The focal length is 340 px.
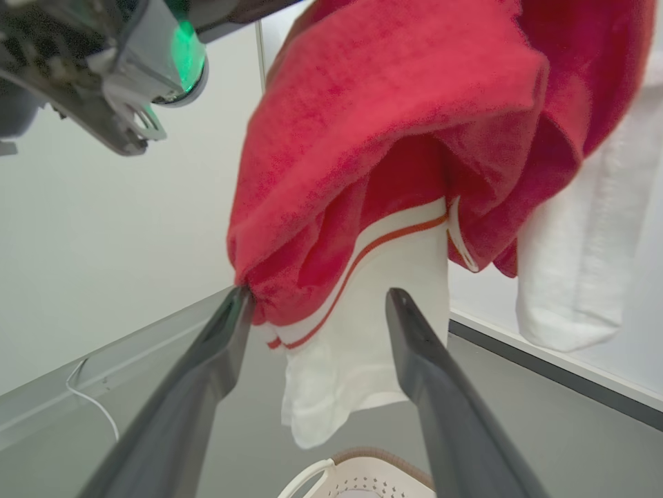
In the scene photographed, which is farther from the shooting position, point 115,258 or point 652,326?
point 115,258

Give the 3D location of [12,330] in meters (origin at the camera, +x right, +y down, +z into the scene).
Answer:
(-0.561, 0.142, 0.555)

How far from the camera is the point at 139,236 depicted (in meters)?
0.669

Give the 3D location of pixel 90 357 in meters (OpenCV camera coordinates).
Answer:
(-0.492, 0.220, 0.654)

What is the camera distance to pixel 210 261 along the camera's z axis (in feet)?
2.601

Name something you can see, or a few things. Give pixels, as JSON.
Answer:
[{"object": "basket", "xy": [360, 469]}, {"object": "red garment", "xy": [401, 104]}]

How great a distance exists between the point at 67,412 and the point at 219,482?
0.359 metres

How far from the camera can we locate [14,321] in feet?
1.814

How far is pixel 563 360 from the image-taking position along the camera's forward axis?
0.640 m

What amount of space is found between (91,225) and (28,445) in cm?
43.4

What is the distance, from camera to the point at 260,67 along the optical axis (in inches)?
30.07

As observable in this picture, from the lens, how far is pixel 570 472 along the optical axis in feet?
1.644

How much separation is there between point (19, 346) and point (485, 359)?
36.50 inches

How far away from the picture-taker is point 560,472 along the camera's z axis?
502 millimetres

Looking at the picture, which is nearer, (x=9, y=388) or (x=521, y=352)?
(x=9, y=388)

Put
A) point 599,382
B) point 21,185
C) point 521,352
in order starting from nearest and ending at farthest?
point 21,185 → point 599,382 → point 521,352

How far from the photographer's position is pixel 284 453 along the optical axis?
0.583m
